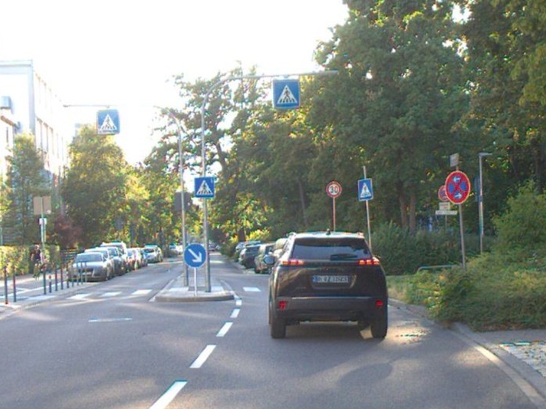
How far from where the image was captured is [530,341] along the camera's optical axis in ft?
56.2

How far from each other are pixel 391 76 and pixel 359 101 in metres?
2.14

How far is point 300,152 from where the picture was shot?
66429 mm

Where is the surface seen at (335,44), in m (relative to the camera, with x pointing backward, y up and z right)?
(-60.57, 7.35, 2.98)

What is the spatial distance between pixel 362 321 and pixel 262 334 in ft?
5.40

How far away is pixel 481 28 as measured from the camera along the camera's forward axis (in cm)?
2247

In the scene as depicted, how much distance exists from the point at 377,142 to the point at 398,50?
370 cm

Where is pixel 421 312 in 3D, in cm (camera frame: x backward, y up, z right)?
(-2377, -196, 282)

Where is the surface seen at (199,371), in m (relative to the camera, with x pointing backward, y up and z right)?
(-14.22, -1.81, -0.84)

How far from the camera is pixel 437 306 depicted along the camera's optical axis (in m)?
22.0

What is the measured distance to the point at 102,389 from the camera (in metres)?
12.5

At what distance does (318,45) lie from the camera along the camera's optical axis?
61261mm

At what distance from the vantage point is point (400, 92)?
52.0m

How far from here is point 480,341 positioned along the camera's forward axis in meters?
17.7

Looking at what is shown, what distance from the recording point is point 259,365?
48.6ft
